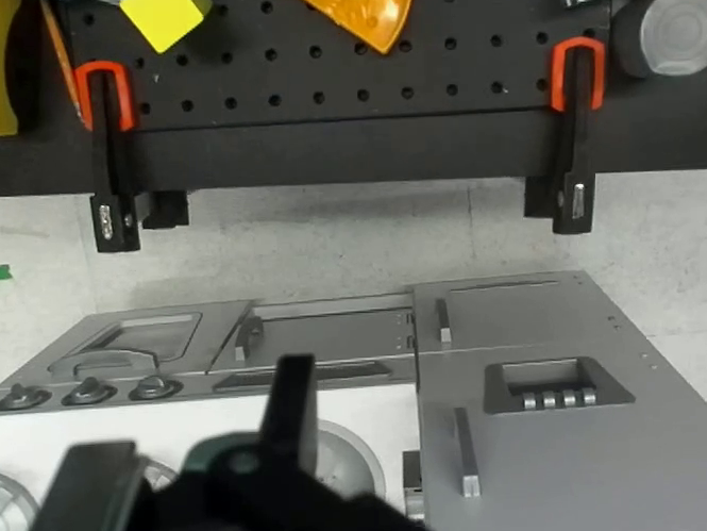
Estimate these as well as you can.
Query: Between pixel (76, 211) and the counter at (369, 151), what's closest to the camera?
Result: The counter at (369, 151)
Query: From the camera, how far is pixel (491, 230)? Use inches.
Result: 46.9 in
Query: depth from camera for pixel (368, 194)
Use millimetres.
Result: 1191 mm
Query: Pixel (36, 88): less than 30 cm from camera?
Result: No
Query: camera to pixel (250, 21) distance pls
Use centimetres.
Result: 45.6 cm
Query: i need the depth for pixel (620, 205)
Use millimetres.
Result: 1170 mm
